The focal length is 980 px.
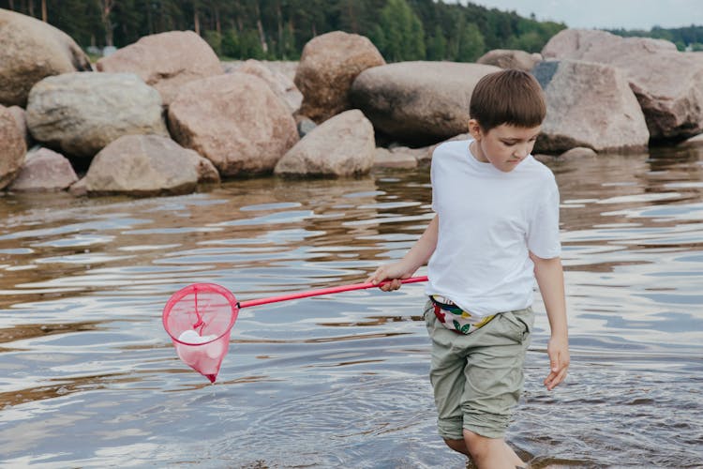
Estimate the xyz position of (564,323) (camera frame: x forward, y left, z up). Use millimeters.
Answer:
(3246, -707, -294)

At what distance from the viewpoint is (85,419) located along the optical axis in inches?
168

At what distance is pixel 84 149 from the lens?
49.5 ft

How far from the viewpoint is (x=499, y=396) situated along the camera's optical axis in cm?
317

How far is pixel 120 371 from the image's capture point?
5000 millimetres

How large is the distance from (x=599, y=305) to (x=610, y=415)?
1.95m

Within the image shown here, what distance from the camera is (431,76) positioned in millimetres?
17750

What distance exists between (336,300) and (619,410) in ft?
8.87

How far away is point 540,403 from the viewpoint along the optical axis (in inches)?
169

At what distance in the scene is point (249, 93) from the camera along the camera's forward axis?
15.2 metres

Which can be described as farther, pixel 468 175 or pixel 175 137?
pixel 175 137

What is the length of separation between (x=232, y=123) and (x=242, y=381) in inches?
419

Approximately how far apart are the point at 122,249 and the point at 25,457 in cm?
506

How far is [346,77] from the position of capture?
62.4ft

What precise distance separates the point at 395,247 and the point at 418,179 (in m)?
6.13

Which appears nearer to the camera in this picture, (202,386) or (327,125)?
(202,386)

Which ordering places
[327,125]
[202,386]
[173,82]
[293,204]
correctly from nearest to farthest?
1. [202,386]
2. [293,204]
3. [327,125]
4. [173,82]

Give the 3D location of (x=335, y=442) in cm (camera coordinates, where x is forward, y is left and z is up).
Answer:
(388, 7, -82)

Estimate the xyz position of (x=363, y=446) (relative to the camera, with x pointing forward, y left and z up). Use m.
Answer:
(3.83, -0.05, -0.83)

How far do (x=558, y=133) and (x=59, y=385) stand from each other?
43.8 ft

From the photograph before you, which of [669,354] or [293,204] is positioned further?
[293,204]

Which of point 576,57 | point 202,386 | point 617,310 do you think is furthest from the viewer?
point 576,57

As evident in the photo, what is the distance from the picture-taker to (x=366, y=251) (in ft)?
26.7
